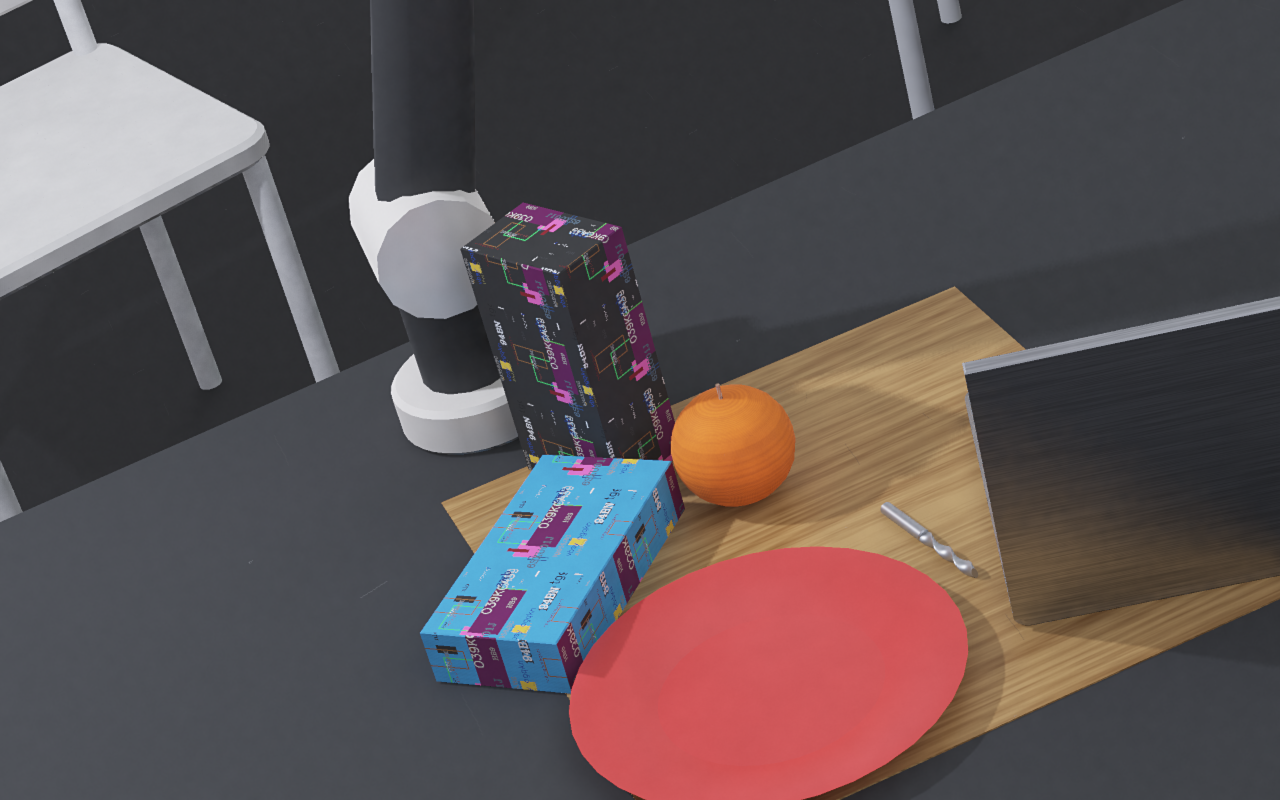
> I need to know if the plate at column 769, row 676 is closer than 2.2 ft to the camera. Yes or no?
no
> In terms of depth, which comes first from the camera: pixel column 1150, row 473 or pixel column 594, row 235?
pixel column 1150, row 473
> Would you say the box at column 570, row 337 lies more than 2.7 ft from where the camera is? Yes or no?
yes
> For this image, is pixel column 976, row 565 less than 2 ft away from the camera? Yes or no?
no
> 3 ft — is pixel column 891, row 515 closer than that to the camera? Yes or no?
no
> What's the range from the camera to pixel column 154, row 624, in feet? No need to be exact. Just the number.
6
